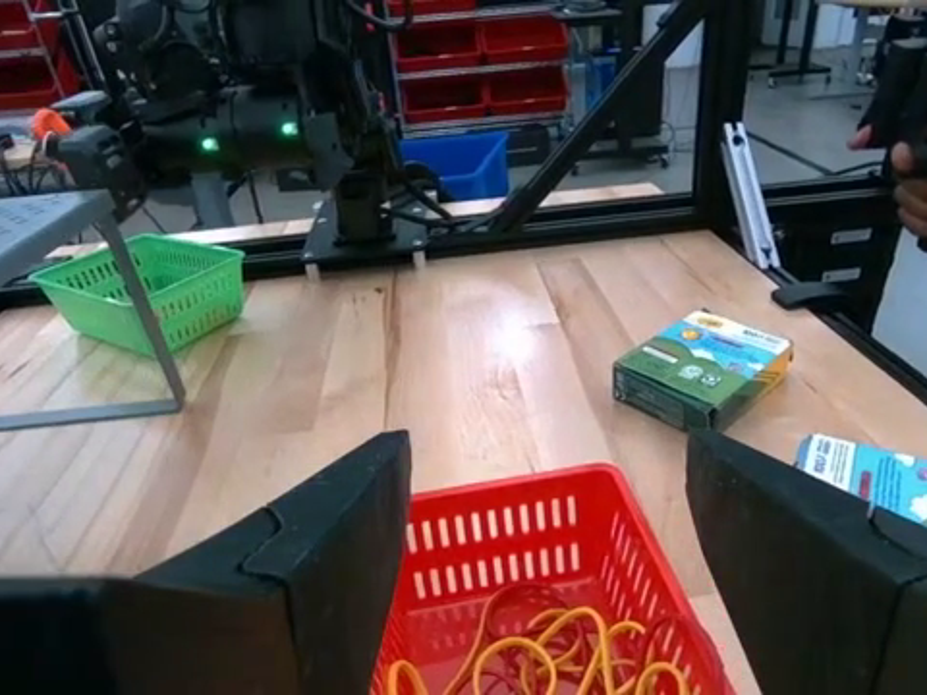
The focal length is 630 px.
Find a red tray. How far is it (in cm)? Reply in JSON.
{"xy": [522, 39], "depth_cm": 379.2}
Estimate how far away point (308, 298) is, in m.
0.585
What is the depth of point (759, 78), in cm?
513.8
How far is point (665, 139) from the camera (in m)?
3.725
